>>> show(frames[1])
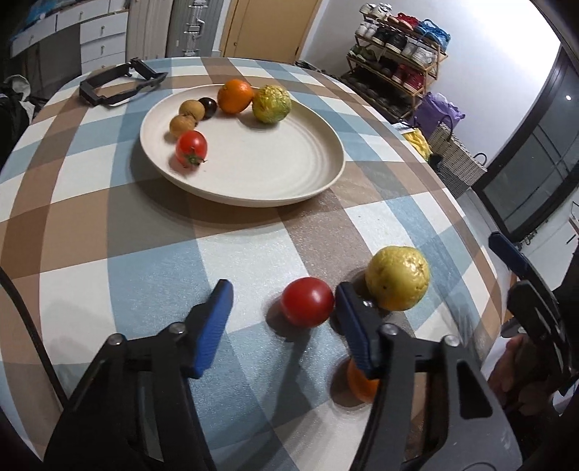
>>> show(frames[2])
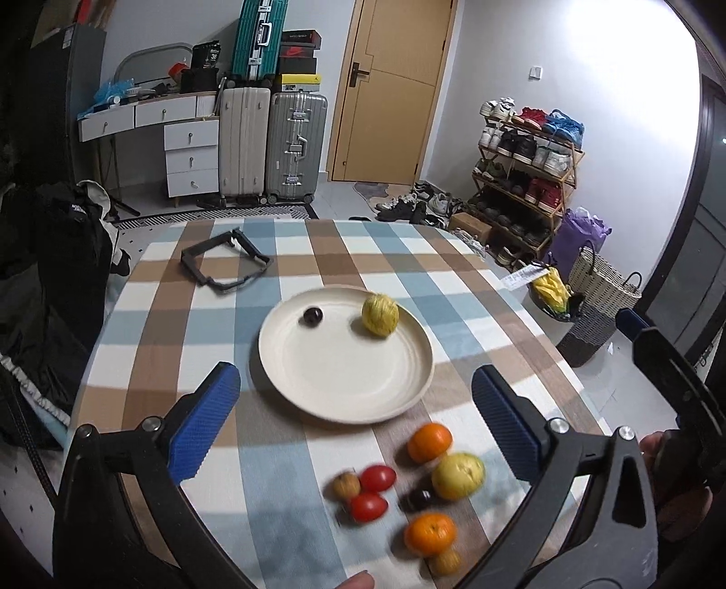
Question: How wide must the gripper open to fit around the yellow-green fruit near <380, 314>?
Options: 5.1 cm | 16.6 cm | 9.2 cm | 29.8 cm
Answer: 5.1 cm

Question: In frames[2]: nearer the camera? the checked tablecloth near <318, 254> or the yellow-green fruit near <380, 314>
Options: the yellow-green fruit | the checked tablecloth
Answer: the yellow-green fruit

